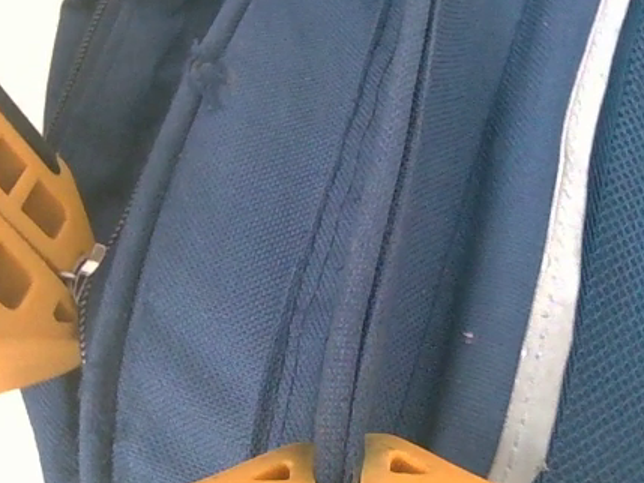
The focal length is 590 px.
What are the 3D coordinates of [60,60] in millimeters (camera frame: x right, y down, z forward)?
(-69, -48, 158)

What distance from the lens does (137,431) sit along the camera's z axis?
0.392 ft

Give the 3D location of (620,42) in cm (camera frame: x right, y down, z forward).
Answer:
(5.7, -3.8, 11.1)

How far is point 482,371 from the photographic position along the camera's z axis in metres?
0.104

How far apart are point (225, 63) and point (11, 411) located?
17.5cm

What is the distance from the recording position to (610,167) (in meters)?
0.106

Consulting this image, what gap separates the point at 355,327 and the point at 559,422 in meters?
0.042

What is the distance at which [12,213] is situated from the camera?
116 millimetres

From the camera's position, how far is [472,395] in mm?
103

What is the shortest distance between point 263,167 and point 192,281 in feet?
0.088

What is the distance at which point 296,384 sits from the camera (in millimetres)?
104

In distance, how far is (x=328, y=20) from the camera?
5.01 inches

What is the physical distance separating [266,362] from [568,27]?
87mm

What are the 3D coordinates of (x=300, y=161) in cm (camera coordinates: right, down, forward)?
(-0.4, -1.6, 11.8)

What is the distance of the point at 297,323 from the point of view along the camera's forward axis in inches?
4.22

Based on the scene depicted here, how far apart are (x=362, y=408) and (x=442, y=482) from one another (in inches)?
0.56

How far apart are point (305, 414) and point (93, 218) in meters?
0.083

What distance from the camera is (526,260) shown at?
0.346ft
